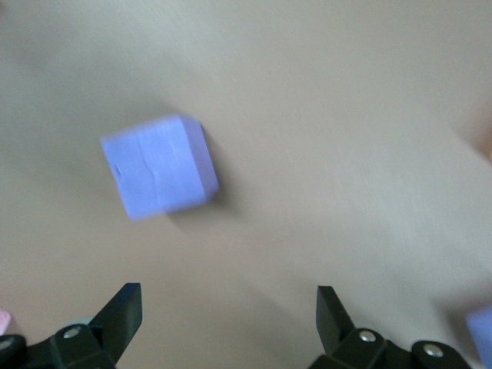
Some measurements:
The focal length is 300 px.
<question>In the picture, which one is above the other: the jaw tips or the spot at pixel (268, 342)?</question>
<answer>The jaw tips</answer>
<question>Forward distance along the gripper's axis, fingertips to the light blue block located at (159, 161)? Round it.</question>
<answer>About 2 inches</answer>
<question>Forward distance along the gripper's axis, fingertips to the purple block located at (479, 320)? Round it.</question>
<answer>About 4 inches</answer>
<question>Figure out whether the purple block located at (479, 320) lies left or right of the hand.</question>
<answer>Right</answer>
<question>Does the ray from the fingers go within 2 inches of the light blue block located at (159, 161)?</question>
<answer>No</answer>
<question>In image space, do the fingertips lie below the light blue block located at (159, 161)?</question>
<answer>Yes</answer>
